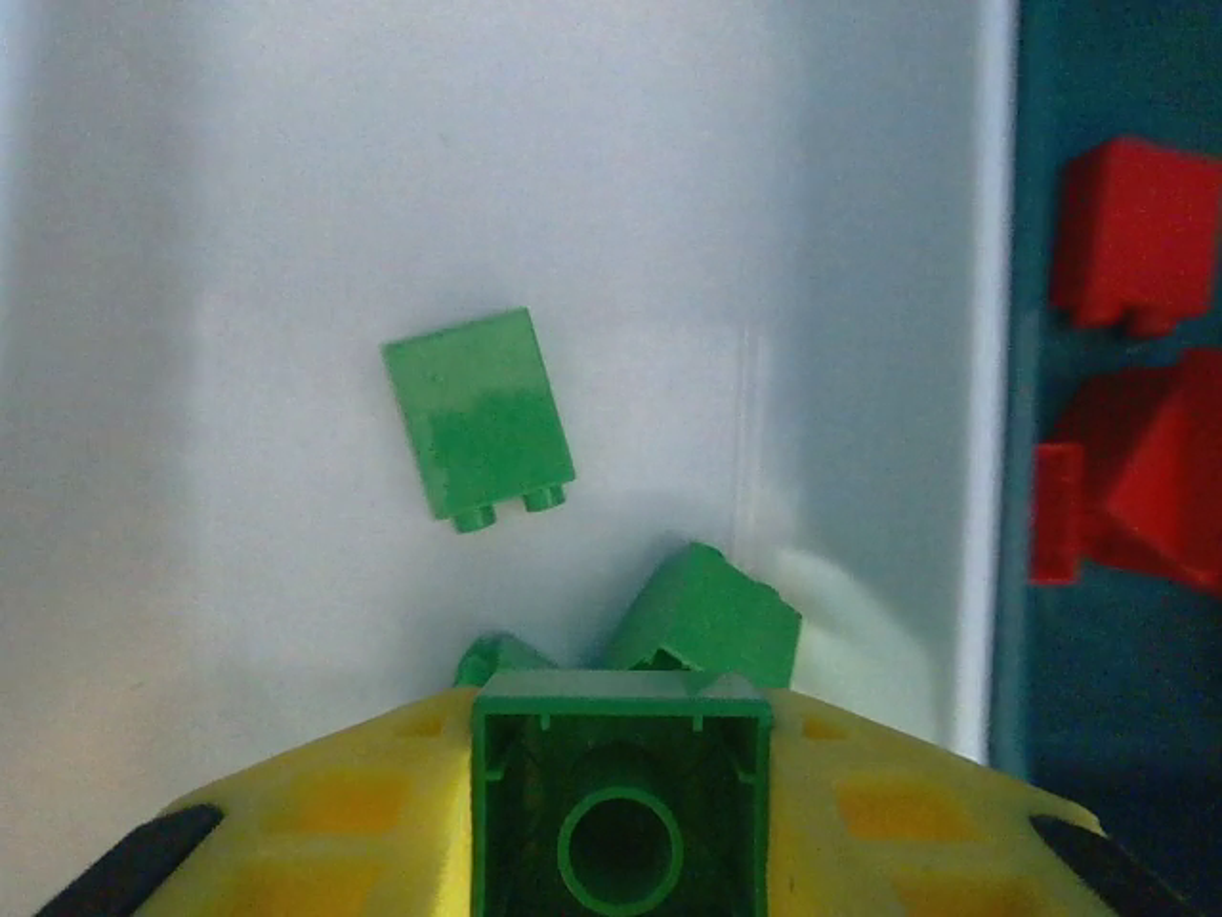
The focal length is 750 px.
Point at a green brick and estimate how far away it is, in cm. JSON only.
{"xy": [472, 390], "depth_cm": 15.6}
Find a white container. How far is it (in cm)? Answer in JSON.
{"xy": [736, 201], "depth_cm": 17.5}
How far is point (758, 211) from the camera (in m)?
0.175
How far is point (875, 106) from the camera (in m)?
0.147
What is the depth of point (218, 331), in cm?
16.3
